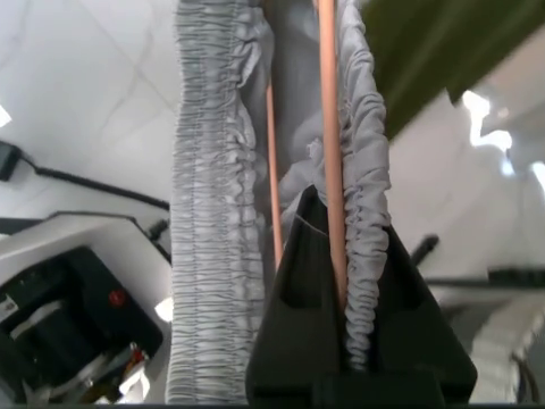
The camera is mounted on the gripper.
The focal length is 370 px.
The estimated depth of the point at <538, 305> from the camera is 721 mm.
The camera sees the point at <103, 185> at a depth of 1079 mm.
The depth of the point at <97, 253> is 805 mm.
